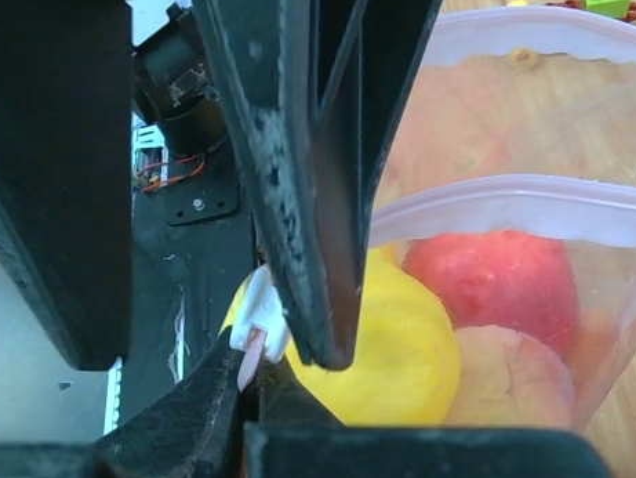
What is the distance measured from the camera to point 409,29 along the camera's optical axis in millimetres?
103

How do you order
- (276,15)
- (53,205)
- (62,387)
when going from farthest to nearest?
(62,387) > (53,205) > (276,15)

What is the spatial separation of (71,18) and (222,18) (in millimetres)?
56

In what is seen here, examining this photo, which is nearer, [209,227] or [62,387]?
[62,387]

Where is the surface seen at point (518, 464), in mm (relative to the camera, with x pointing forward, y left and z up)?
(34, -11, -13)

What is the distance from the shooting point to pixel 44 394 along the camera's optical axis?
0.477 meters

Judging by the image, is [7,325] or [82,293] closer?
[82,293]

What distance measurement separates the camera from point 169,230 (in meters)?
0.538

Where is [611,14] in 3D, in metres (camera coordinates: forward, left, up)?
(0.511, -0.239, 0.183)

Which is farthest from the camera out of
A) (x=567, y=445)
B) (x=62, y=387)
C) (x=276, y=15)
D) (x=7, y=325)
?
(x=7, y=325)

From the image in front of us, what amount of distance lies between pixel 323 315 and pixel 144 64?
430mm

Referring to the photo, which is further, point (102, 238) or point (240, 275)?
point (240, 275)

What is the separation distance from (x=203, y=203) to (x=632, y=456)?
380 millimetres

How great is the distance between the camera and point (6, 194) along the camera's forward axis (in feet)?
0.281

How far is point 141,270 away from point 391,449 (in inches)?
20.25

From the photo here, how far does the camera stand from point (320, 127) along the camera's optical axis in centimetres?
7.4

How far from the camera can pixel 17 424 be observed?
467 mm

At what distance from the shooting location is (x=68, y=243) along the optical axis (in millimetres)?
97

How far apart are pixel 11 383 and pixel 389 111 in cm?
50.0

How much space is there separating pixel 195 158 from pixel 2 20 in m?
0.483

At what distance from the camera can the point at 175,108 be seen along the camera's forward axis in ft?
1.679

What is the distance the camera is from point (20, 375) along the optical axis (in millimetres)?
493

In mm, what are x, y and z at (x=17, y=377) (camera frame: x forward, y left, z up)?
(492, 263, -121)
